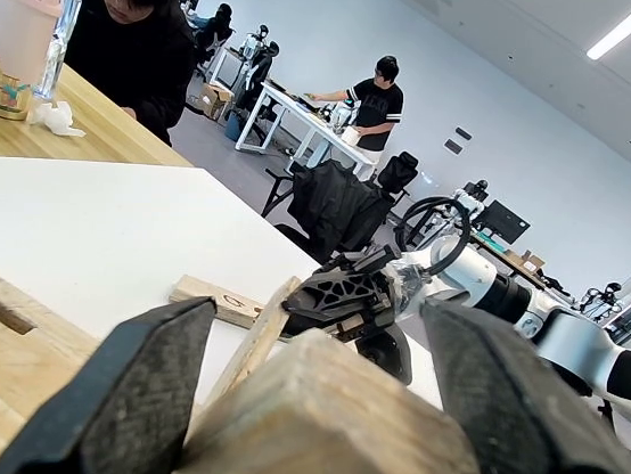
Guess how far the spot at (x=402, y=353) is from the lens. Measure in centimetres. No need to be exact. 28 cm or so.
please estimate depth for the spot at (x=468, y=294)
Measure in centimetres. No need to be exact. Roughly 35 cm from the viewpoint.
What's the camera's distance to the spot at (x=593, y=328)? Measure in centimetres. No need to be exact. I'd estimate 33 cm.
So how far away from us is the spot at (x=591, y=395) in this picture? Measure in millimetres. I'd say 326 mm.
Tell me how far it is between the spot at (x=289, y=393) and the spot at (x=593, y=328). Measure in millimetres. My estimate is 389 mm.
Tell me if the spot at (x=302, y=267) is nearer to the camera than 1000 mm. Yes.
